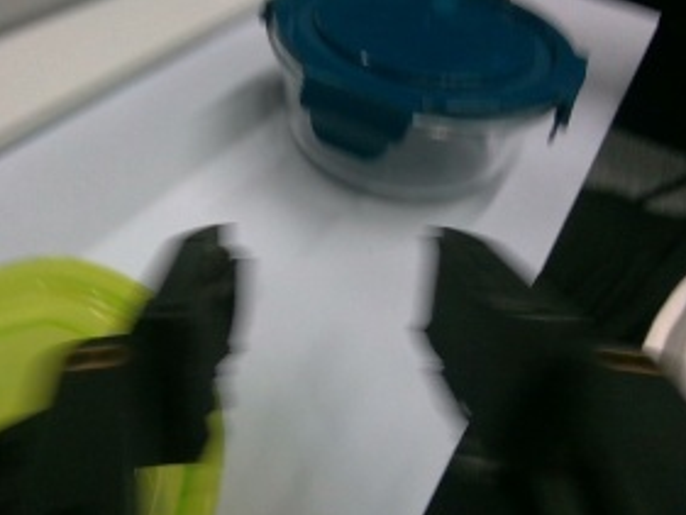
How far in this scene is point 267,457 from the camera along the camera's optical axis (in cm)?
17.9

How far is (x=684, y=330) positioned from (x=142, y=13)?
1.207 feet

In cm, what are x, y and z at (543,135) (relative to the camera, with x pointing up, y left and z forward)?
(7.3, -11.8, 33.1)

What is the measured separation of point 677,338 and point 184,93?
0.294 meters

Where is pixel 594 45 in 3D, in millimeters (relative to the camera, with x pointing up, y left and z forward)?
(160, -187, 420)

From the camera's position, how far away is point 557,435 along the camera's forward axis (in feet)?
0.242

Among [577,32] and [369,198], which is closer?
[369,198]

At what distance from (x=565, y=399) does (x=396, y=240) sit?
0.184 m

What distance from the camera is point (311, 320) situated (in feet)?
0.713

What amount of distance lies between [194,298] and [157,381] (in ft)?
0.042

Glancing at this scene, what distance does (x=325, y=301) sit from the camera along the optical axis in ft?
0.739

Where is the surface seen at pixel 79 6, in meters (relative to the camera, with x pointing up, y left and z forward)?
(0.170, 0.178, 0.335)

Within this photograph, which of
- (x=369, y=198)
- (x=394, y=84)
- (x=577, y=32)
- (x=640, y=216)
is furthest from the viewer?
(x=577, y=32)

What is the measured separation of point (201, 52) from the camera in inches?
13.35

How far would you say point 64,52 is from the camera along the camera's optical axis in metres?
0.298

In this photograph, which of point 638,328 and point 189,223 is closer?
point 189,223

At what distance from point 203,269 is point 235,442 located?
0.115 meters

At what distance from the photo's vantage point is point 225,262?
3.54 inches

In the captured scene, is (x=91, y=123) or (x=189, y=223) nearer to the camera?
(x=189, y=223)

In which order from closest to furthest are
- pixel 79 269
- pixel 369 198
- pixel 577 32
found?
pixel 79 269 → pixel 369 198 → pixel 577 32

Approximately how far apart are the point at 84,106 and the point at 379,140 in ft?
0.579

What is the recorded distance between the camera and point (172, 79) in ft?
1.034

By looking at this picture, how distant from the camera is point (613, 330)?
0.297 meters
